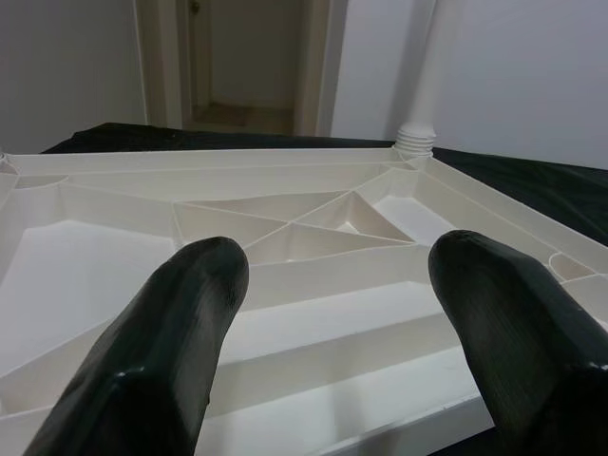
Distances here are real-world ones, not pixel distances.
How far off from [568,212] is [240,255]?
51.0 cm

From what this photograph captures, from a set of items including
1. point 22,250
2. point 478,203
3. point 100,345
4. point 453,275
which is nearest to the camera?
point 100,345

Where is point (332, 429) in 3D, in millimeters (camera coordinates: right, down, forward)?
(12, 94, 178)

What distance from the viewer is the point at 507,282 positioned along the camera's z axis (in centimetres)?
7.0

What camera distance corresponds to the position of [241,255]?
100mm

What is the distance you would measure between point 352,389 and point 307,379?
0.085ft

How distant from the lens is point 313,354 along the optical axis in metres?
0.185

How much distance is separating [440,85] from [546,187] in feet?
0.801

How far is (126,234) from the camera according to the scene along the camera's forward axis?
11.70 inches

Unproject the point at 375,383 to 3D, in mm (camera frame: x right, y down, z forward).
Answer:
(36, 82, 202)

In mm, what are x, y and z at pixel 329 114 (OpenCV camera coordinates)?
(39, -193, 667)

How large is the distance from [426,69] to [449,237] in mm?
430

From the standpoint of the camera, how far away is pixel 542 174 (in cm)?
62.8

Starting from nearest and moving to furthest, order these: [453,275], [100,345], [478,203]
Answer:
[100,345]
[453,275]
[478,203]

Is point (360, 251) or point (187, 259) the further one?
point (360, 251)

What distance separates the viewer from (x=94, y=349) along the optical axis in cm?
6.3

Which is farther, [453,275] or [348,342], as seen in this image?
[348,342]

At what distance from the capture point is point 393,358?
0.208m

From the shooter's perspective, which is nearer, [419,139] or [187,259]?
[187,259]

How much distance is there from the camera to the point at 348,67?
600 millimetres

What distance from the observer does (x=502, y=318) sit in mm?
70

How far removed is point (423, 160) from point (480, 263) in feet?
1.341
